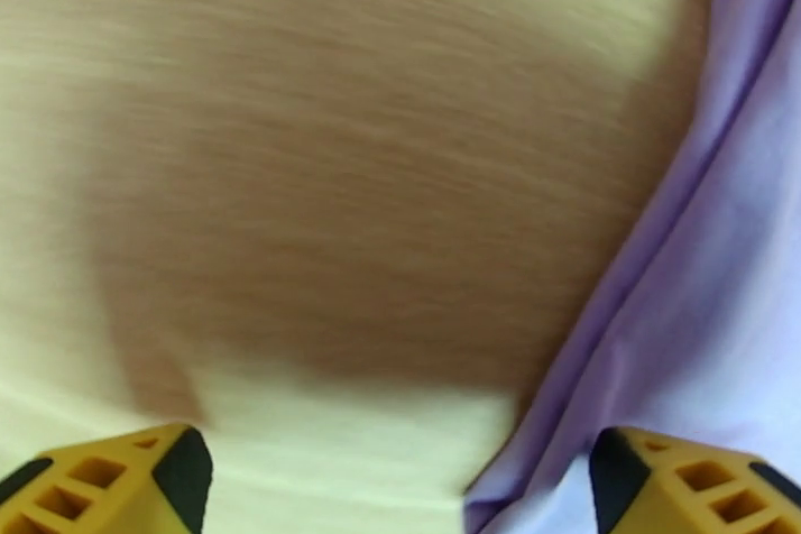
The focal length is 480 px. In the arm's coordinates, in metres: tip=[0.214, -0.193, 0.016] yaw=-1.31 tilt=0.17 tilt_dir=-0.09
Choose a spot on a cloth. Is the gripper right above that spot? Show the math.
Cloth: pixel (703, 337)
Spot straight below the gripper: (402, 424)
Offset right in the picture ≈ 0.071 m
Offset up in the picture ≈ 0.021 m
Picture right, in the arm's axes = (cos(yaw), sin(yaw)) = (cos(-1.31), sin(-1.31)) = (0.258, -0.966)
Picture up, in the arm's axes = (-sin(yaw), cos(yaw)) = (0.966, 0.258)
Move = offset right × picture right + offset up × picture up = 0.071 × (0.258, -0.966) + 0.021 × (0.966, 0.258) = (0.039, -0.063) m
Goal = tip + move = (0.214, -0.193) + (0.039, -0.063) = (0.253, -0.256) m
Length of the move = √(0.039² + (-0.063)²) = 0.074 m
Lined up (within 0.02 m)? 0.074 ≥ 0.02, so no
